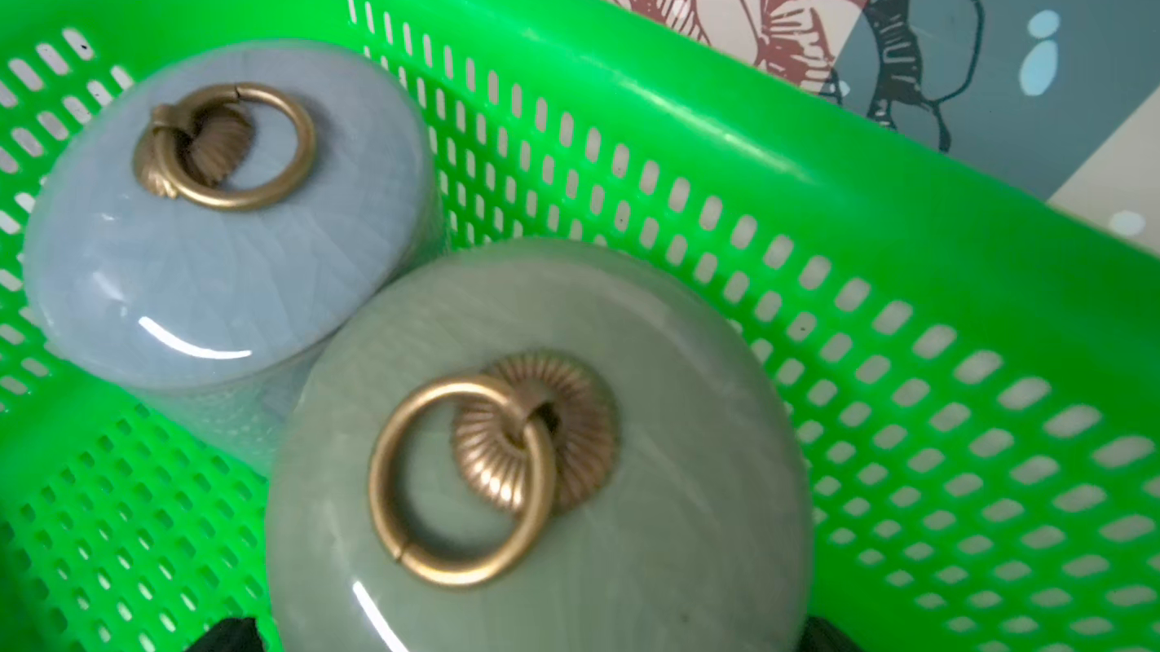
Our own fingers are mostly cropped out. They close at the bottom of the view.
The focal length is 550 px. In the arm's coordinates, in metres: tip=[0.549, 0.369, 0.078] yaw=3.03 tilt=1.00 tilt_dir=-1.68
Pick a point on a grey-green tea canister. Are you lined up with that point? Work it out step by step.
Grey-green tea canister: at (543, 504)
Where the gripper would land, going straight down: (517, 645)
Error right in the image ≈ 0.003 m
Error up in the image ≈ 0.010 m
Image right, in the arm's axes = (cos(yaw), sin(yaw)) = (cos(3.03), sin(3.03)) = (-0.994, 0.111)
Image up, in the arm's axes = (-sin(yaw), cos(yaw)) = (-0.111, -0.994)
Move = error right × image right + error up × image up = 0.003 × (-0.994, 0.111) + 0.010 × (-0.111, -0.994) = (-0.004, -0.010) m
New position = tip + move = (0.549, 0.369) + (-0.004, -0.010) = (0.545, 0.359) m
Length of the move = √((-0.004)² + (-0.010)²) = 0.011 m
Lined up (within 0.02 m)? 0.011 < 0.02, so yes
